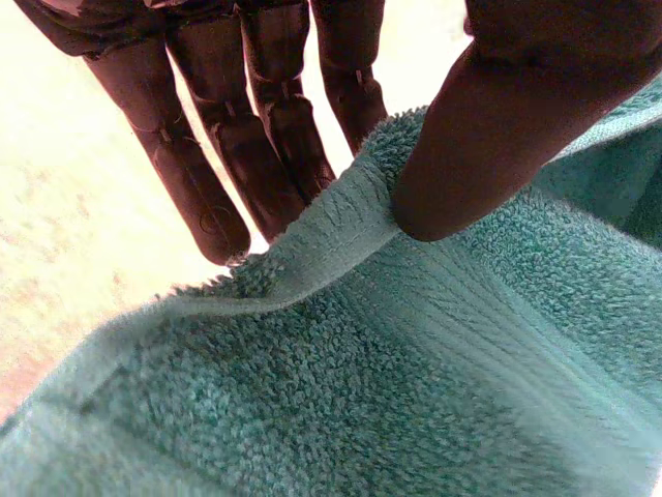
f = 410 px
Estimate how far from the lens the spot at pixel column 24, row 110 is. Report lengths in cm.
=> 52.0 centimetres
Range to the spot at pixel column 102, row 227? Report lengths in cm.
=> 57.9 centimetres
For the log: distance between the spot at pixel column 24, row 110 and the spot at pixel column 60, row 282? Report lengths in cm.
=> 22.9 centimetres
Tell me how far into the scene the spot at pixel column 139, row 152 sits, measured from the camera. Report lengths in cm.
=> 59.7 centimetres
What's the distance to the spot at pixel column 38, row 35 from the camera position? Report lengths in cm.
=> 52.3 centimetres
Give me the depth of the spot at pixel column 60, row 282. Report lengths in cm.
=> 55.5 centimetres
